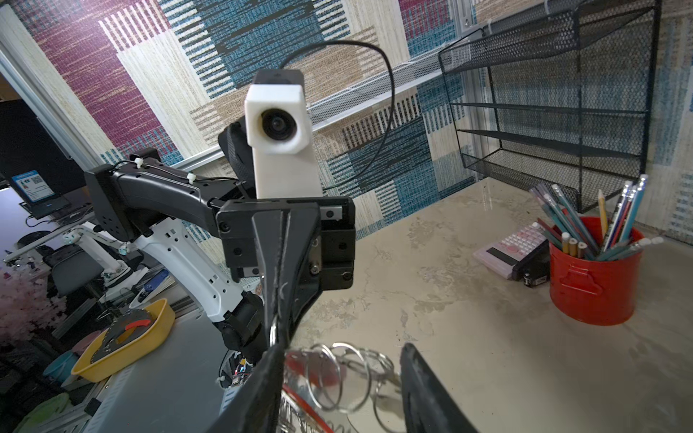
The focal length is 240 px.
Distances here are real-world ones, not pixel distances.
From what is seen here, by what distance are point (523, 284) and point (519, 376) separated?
0.160 metres

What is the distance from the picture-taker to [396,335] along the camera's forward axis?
0.461 metres

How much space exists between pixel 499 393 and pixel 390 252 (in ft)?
1.193

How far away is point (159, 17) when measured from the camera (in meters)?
0.552

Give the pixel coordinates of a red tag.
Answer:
(298, 365)

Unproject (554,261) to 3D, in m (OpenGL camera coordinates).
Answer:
(0.311, -0.066, -0.357)

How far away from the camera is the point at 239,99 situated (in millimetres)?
639

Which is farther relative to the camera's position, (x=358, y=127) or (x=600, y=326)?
(x=358, y=127)

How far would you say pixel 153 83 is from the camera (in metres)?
0.595

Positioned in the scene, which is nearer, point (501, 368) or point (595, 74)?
point (501, 368)

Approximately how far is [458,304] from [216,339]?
1.983 ft

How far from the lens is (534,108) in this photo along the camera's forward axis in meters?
0.495

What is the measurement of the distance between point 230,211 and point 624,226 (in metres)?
0.476

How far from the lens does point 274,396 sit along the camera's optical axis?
0.258ft

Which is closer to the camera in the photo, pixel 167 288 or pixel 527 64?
pixel 527 64

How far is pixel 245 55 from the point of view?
60.7 centimetres

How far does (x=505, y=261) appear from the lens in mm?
472

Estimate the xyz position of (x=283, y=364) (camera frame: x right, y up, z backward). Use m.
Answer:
(-0.022, -0.053, -0.091)
